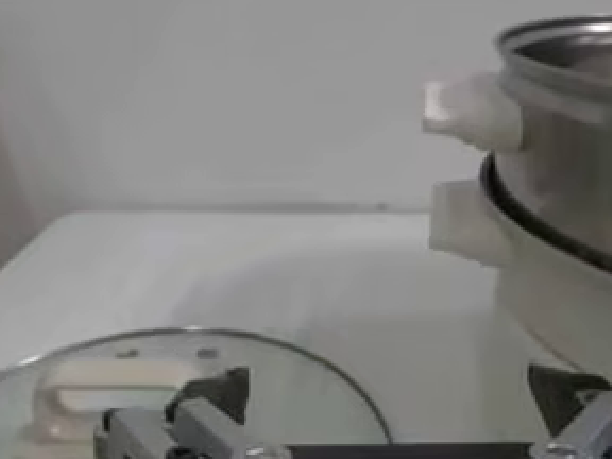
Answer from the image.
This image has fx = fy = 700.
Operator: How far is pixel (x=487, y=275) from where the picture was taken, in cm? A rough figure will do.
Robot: That's 58 centimeters.
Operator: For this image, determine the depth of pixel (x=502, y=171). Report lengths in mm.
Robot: 343 millimeters from the camera.
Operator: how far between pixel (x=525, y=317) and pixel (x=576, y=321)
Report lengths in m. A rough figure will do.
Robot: Looks like 0.04 meters.
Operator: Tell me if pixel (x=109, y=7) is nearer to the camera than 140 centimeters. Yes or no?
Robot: Yes.
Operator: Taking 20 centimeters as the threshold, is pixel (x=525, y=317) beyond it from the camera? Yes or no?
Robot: Yes.
